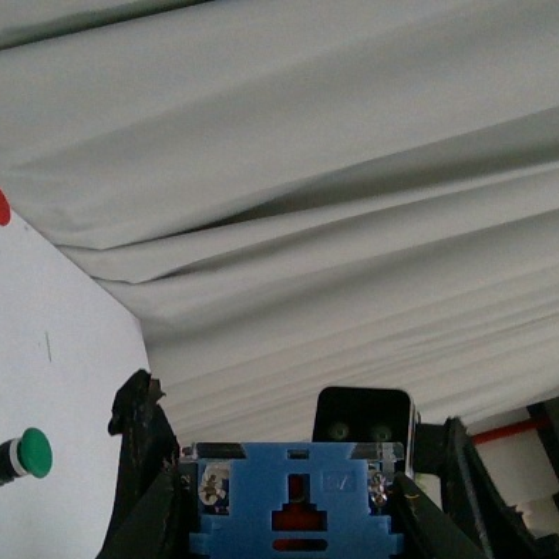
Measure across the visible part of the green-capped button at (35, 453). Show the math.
Actual size: about 3.6 cm
Edge pixels: (35, 428), (35, 477)
Size in the image = 477 - 428 = 49 px
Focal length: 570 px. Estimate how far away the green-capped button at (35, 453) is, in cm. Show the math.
Depth = focal length * actual size / size in the image = 570 * 3.6 / 49 = 41.9 cm
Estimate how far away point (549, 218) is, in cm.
88.7
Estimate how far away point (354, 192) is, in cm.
71.7
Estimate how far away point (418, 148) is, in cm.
65.5
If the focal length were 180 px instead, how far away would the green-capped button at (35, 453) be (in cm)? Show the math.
Depth = focal length * actual size / size in the image = 180 * 3.6 / 49 = 13.2 cm
